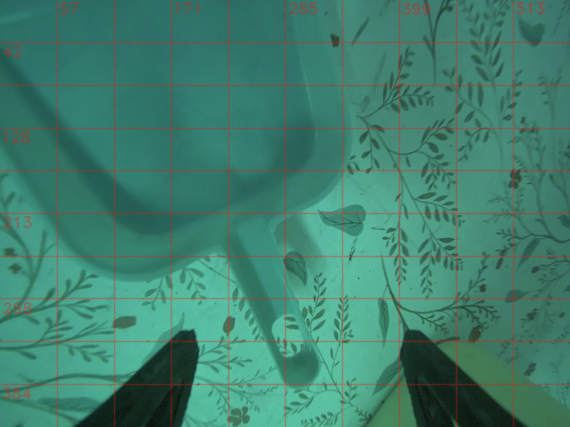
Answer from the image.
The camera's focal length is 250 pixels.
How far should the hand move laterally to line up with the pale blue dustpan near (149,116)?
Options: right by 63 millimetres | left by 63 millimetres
left by 63 millimetres
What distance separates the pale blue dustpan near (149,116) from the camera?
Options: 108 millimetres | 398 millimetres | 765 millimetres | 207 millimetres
108 millimetres
